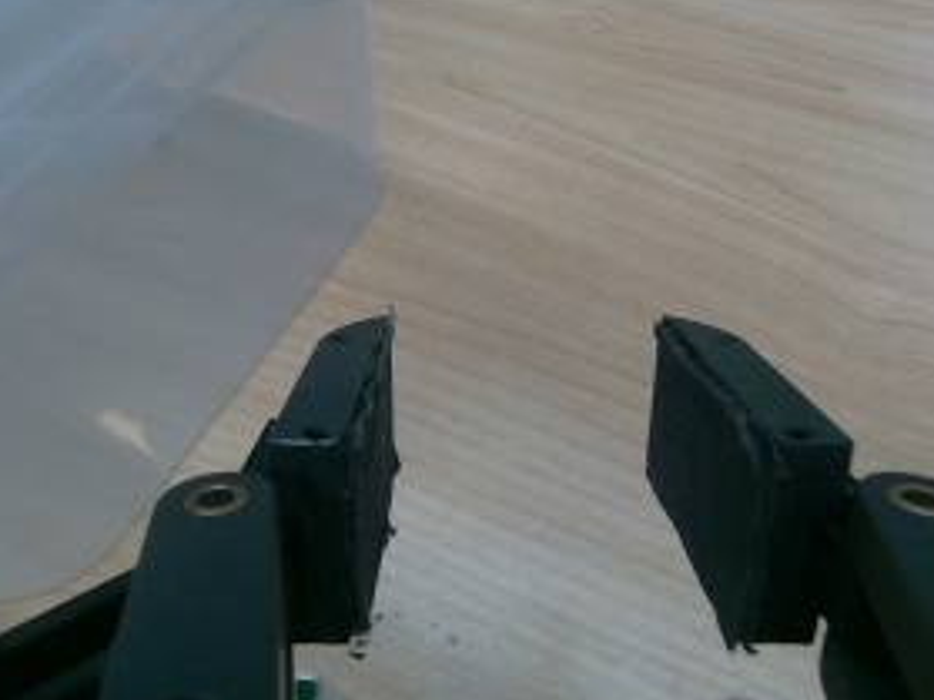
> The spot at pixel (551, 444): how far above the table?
0.000 m.
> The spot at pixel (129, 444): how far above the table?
0.018 m.
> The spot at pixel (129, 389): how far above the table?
0.033 m.
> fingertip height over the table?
0.082 m.
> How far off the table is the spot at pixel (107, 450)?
0.023 m.
